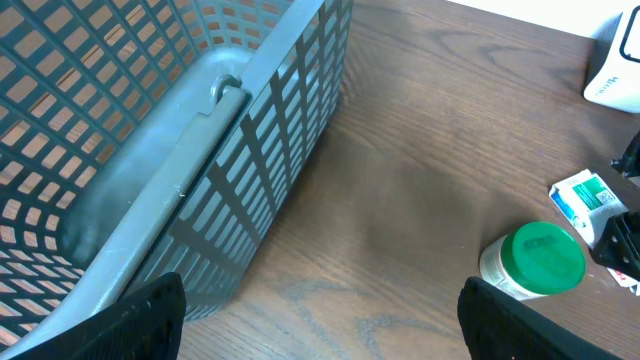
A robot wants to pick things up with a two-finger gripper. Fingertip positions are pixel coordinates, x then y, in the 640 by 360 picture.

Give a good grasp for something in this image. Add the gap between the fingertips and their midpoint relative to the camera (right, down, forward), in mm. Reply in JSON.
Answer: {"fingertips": [[506, 223], [555, 305]], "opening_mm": 87, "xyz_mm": [210, 83, 326]}

